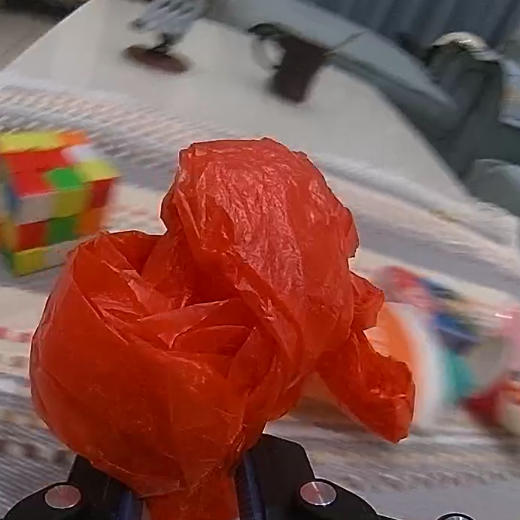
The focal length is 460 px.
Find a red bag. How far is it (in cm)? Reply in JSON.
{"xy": [190, 336], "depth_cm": 8.1}
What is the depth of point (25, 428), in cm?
17.7
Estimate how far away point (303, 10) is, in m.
1.424
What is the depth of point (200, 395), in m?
0.075
